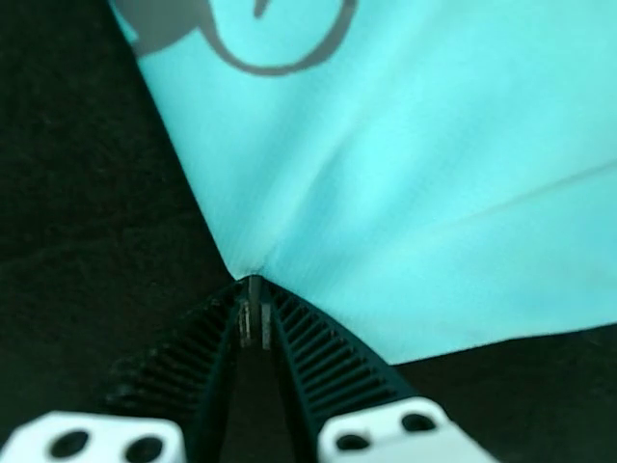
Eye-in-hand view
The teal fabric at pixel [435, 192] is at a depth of 0.124 m.
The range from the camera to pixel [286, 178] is 0.121 m.
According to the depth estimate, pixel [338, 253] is 0.129 m from the camera.
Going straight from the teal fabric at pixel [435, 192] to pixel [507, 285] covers 0.038 m.
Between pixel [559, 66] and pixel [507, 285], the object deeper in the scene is pixel [507, 285].
